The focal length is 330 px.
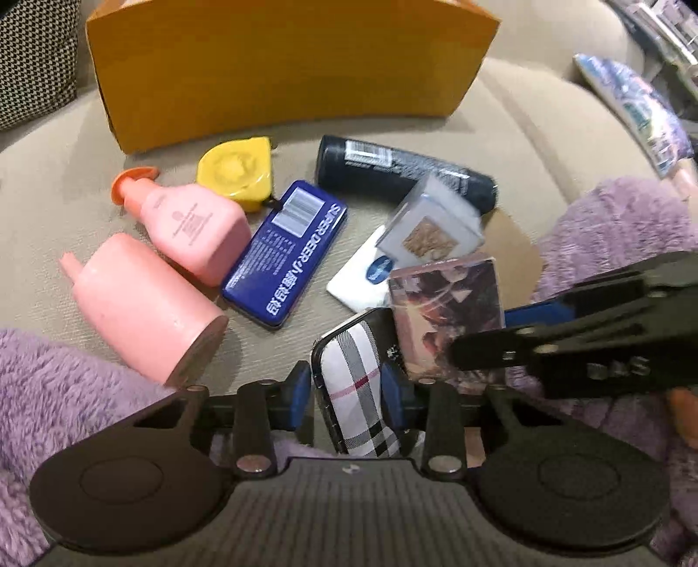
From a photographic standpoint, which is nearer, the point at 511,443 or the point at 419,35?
the point at 511,443

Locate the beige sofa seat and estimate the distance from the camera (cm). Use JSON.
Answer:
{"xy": [524, 131], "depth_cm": 36.7}

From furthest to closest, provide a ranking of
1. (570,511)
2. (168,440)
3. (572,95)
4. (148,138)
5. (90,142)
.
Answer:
(572,95) → (90,142) → (148,138) → (168,440) → (570,511)

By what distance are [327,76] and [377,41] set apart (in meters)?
0.045

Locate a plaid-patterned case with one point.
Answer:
(356,393)

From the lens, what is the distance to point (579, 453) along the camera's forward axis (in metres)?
0.052

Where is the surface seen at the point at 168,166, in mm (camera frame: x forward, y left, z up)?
(232, 152, 106)

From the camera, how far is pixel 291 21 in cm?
14.3

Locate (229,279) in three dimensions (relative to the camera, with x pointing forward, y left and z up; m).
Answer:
(0.196, 0.075, 0.008)

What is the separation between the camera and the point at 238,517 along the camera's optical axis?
0.045m

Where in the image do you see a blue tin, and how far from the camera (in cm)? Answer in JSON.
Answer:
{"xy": [288, 257], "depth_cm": 20.7}

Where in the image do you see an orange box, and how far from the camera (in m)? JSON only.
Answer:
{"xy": [279, 66], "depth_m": 0.175}

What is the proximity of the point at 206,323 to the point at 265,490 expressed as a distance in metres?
0.122

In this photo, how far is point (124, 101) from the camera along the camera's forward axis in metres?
0.147

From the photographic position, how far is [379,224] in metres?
0.251

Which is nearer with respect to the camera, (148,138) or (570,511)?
(570,511)

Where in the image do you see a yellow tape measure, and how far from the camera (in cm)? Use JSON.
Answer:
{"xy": [236, 172], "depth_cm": 21.1}

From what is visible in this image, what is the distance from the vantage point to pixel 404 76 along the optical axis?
8.46 inches

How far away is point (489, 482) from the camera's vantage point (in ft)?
0.170

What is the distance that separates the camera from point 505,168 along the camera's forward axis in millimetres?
323

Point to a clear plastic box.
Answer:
(432, 227)

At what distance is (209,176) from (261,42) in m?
0.100

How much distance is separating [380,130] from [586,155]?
1.227 ft
